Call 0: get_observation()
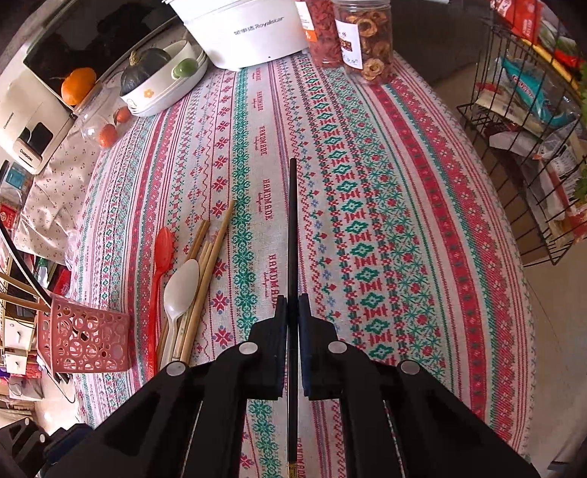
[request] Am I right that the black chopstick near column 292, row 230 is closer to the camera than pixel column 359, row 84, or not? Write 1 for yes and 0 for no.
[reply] 1
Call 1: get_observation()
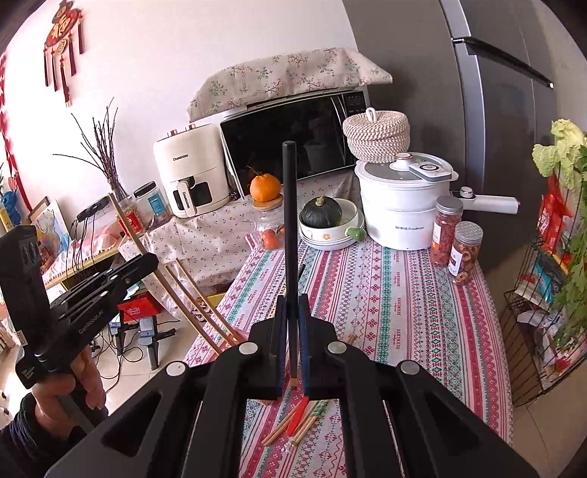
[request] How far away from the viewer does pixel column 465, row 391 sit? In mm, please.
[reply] 210
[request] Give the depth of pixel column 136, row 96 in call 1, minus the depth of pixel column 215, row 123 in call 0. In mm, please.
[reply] 430
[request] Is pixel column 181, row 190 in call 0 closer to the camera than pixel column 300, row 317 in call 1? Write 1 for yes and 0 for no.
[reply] 0
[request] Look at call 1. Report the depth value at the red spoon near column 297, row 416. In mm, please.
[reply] 260
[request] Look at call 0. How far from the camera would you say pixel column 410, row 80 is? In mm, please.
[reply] 198
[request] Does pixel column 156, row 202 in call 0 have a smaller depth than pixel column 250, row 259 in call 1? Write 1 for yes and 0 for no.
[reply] 1
